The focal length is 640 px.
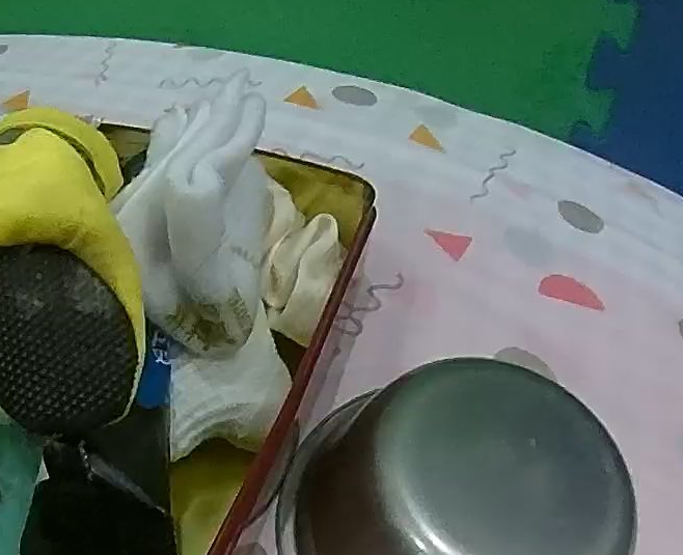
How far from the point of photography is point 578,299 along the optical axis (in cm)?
31.3

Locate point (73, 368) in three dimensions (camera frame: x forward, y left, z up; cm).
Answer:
(13.0, 5.8, -1.9)

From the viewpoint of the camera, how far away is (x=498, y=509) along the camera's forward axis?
16.1 cm

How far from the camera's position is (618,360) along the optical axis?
0.284 m

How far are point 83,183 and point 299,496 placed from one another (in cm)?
11.6

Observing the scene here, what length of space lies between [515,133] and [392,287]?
219 mm

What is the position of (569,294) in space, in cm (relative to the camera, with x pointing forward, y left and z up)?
(31.5, -11.6, -0.2)

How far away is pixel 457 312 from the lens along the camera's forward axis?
28.5cm

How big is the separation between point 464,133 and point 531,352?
0.201 metres

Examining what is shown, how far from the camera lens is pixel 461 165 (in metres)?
0.393

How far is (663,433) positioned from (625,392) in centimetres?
2.5

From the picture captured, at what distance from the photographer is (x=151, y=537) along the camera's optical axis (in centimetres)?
12.9

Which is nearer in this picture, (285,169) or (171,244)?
(171,244)

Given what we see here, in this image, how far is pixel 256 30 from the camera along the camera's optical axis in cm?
48.3

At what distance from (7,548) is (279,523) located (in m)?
0.084

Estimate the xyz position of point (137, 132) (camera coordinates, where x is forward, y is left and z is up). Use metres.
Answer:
(0.277, 0.087, 0.069)

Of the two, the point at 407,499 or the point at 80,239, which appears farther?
the point at 407,499

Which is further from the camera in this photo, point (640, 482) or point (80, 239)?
point (640, 482)

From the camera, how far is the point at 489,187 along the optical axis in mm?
379

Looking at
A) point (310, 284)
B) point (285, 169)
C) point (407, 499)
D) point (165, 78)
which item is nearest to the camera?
point (407, 499)

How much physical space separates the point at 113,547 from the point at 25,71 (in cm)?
43.1

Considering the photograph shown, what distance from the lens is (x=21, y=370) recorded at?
12.9 cm

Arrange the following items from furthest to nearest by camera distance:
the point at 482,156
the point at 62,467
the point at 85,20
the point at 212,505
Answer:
the point at 85,20, the point at 482,156, the point at 212,505, the point at 62,467
